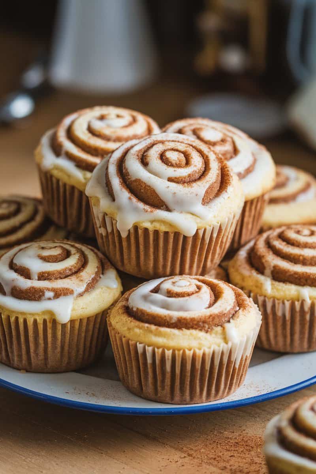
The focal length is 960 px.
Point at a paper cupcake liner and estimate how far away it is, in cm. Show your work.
Position in the image: (181, 369)
Endpoints: (117, 367), (245, 370)
Span in the image = sqrt((245 - 117)^2 + (370 - 367)^2) = 128 px
Actual span: about 5.8 cm
Distance from the camera = focal length * actual span / span in the image = 960 * 5.8 / 128 = 43.5 cm
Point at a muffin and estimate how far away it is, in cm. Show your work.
Position in the image: (164, 205)
Endpoints: (90, 201), (240, 210)
Span in the image = sqrt((240 - 90)^2 + (210 - 201)^2) = 150 px
Actual span: about 7.3 cm
Distance from the camera = focal length * actual span / span in the image = 960 * 7.3 / 150 = 46.7 cm
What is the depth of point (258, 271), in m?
0.487
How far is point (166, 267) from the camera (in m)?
0.479
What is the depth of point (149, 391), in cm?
44.4
